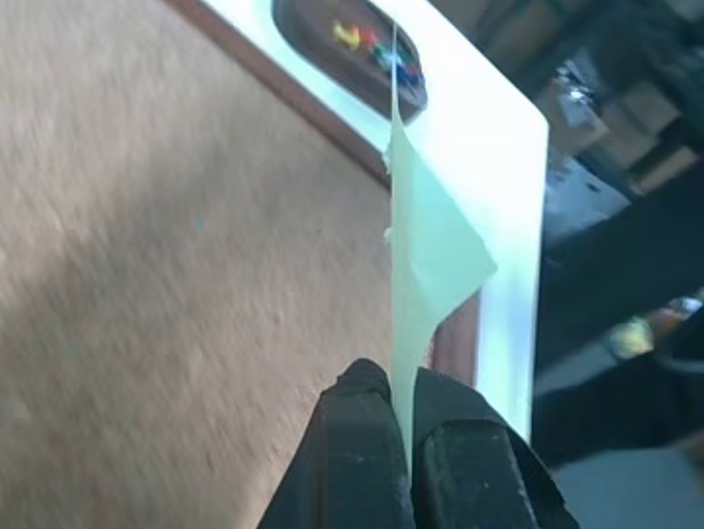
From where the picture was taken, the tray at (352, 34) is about 38.8 centimeters away.
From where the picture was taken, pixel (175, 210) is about 21.8 centimeters away.
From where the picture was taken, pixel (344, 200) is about 29.0 centimeters away.
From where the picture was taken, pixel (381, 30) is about 42.4 centimeters away.
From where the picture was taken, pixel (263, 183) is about 26.0 centimeters away.
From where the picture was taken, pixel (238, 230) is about 23.2 centimeters away.
